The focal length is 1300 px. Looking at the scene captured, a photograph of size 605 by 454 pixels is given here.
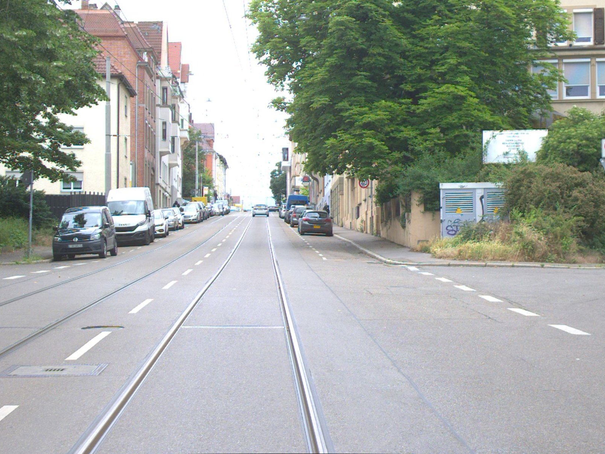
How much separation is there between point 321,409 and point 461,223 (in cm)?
3678

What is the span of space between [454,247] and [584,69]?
22891mm

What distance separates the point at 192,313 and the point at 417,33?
3601cm

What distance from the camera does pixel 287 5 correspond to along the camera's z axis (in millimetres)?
58342

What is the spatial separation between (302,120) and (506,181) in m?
15.6

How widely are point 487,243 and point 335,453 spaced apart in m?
33.4

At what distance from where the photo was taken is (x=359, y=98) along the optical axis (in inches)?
2054

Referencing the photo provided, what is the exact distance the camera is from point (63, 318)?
59.5 feet

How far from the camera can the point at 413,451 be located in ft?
27.2

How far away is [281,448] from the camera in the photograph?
27.4 feet

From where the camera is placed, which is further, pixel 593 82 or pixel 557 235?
pixel 593 82

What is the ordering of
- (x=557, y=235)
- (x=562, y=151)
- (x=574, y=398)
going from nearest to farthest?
1. (x=574, y=398)
2. (x=557, y=235)
3. (x=562, y=151)

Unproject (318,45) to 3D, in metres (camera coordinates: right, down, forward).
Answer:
(0.69, -7.78, 56.12)

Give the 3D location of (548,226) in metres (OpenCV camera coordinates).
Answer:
(7.79, -0.01, 41.16)

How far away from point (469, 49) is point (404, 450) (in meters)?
44.2

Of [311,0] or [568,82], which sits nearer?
[311,0]

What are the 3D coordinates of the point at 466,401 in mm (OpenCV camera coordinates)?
(1358, 1440, 10783)

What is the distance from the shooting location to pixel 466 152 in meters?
52.7

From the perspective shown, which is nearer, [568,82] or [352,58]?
[352,58]

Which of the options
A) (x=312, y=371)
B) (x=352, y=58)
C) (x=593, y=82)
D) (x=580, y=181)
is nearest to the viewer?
(x=312, y=371)

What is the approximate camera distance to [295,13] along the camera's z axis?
192ft

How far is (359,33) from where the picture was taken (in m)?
50.9

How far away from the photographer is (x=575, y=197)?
144 feet
